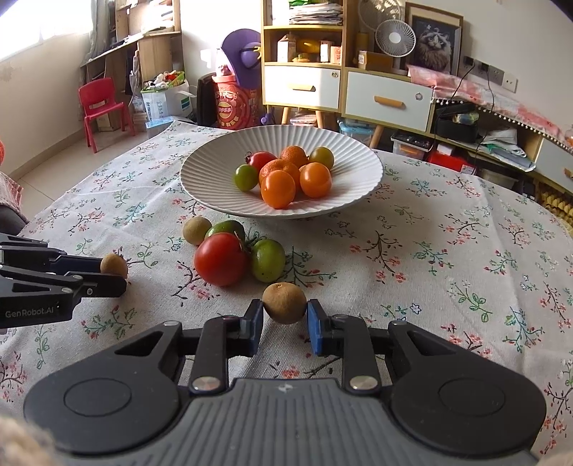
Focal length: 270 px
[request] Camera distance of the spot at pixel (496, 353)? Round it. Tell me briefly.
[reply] Maybe 5 inches.
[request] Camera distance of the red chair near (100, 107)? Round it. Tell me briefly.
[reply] Maybe 57 inches.
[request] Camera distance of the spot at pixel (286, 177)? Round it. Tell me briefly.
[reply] Maybe 9 inches.
